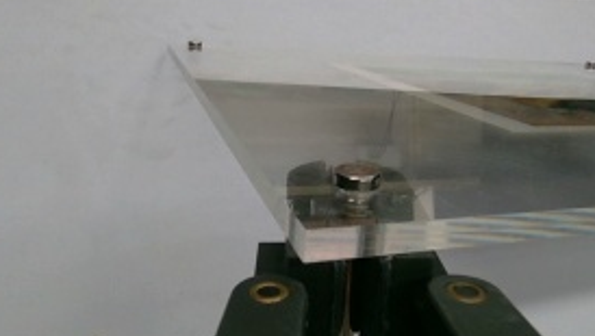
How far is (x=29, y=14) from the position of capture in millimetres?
286

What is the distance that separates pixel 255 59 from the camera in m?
0.297

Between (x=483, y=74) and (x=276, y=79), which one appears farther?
(x=483, y=74)

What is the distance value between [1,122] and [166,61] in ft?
0.318

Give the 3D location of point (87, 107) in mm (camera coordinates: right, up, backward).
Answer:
(-102, 30, -228)

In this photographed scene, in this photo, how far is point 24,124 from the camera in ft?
0.690

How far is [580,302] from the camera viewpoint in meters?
0.192

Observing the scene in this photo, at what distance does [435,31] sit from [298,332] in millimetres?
372

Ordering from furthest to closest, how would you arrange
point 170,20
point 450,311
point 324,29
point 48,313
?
1. point 324,29
2. point 170,20
3. point 48,313
4. point 450,311

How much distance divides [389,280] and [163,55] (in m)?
0.239

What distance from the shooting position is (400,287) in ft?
0.258

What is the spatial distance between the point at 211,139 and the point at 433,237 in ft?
0.543

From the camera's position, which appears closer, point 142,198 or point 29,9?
point 142,198

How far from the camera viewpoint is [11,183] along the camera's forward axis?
18.3 centimetres

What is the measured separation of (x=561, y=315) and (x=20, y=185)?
22.0 cm

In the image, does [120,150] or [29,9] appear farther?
[29,9]

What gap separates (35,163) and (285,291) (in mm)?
161

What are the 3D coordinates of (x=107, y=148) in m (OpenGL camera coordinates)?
(-0.085, 0.009, -0.209)

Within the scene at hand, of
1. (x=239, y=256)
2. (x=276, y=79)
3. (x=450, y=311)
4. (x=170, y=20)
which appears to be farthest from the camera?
(x=170, y=20)

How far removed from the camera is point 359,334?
0.283 feet

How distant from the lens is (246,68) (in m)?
0.287

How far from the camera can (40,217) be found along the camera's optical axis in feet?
0.566

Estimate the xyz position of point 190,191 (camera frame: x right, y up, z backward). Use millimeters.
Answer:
(-45, -10, -198)
